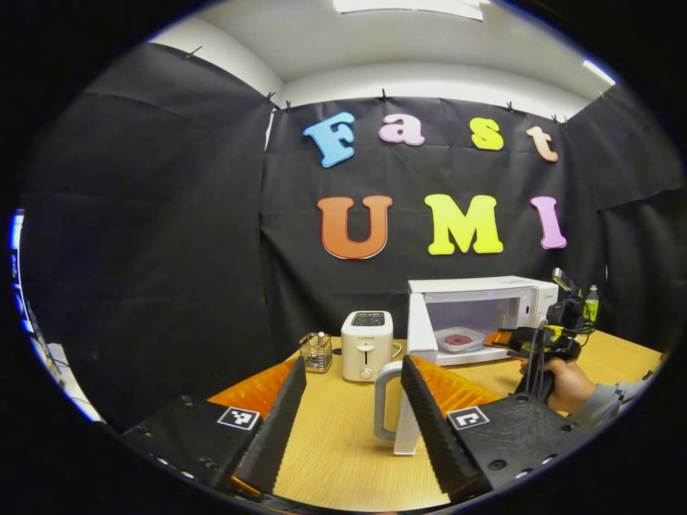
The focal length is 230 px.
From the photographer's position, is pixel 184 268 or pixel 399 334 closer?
pixel 184 268

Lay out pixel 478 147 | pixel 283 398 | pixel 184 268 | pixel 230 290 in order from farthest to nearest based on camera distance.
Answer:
1. pixel 478 147
2. pixel 230 290
3. pixel 184 268
4. pixel 283 398

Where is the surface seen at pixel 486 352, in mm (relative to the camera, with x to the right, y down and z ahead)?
(356, 272, 446)

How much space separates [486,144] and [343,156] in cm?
72.1

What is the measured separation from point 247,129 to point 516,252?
133.0cm

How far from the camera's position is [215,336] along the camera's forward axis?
26.42 inches

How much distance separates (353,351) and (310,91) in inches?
59.24

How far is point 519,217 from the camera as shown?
790 millimetres

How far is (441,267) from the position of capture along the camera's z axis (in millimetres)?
854

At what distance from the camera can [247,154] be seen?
0.82 m

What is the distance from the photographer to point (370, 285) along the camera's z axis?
2.876ft

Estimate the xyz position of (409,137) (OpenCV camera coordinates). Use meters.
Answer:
(0.303, -0.650, 0.916)

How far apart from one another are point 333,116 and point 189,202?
83.2 centimetres

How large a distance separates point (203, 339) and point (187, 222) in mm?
441

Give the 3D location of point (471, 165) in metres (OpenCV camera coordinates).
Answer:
(0.583, -0.488, 0.855)

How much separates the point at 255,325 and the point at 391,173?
3.009 feet

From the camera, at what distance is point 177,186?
0.57 m

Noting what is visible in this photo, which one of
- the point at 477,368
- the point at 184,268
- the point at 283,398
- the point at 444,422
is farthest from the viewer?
the point at 184,268

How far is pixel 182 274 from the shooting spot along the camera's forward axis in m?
0.59

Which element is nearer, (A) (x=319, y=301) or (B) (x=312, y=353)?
(B) (x=312, y=353)

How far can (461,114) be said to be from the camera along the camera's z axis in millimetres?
857

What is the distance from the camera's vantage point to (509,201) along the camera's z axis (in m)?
0.81
